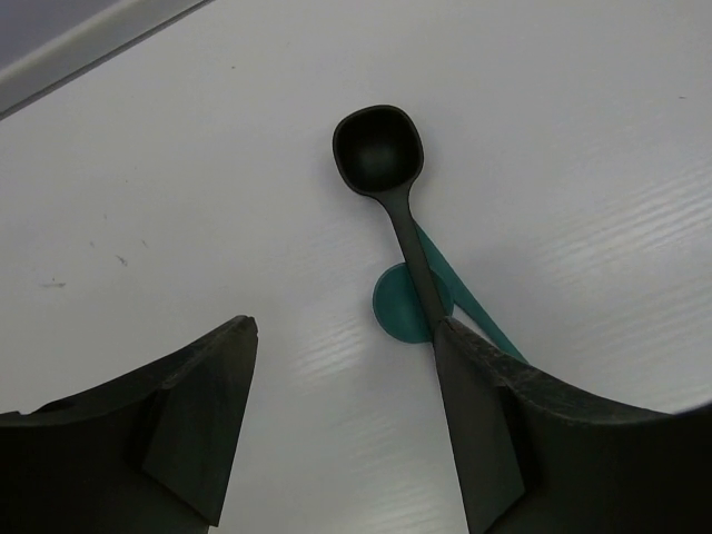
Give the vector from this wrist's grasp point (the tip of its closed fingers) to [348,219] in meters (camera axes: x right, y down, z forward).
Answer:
(0.000, -0.047, 0.102)

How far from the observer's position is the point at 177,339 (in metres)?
0.269

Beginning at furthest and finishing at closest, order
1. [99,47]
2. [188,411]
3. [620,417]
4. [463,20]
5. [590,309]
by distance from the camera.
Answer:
[99,47] > [463,20] > [590,309] > [188,411] > [620,417]

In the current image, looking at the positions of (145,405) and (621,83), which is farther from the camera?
(621,83)

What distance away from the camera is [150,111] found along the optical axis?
284mm

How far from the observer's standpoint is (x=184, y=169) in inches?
10.86

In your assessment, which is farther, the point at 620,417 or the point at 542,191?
the point at 542,191

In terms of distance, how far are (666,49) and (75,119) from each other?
0.361 meters

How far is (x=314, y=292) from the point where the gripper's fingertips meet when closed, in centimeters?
10.6

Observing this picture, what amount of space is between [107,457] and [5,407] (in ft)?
1.023

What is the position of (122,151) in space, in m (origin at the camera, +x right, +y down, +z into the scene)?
(-0.157, -0.080, 0.286)

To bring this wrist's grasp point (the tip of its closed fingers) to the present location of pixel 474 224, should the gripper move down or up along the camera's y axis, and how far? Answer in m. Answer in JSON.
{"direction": "up", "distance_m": 0.043}

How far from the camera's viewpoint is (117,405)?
0.073 metres

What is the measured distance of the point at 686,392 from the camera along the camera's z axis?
0.691ft

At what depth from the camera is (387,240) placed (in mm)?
246

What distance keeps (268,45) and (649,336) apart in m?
0.271

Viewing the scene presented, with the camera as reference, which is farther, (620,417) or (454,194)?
(454,194)

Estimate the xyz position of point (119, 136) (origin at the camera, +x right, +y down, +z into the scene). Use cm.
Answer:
(-16.0, -9.1, 28.7)

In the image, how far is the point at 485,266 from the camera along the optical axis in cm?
23.4

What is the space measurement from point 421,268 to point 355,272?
42mm

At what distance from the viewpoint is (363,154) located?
0.234 metres

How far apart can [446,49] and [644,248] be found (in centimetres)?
15.1

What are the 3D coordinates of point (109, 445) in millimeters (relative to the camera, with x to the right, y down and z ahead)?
(-38, 26, 65)

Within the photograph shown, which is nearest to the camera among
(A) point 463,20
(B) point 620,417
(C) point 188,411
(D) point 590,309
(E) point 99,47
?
(B) point 620,417

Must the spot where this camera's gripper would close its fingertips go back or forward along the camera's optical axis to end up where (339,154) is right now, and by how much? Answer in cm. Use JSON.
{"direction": "forward", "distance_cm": 7.8}

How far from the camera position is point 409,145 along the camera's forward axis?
227 mm

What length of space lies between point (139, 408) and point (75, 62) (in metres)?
0.343
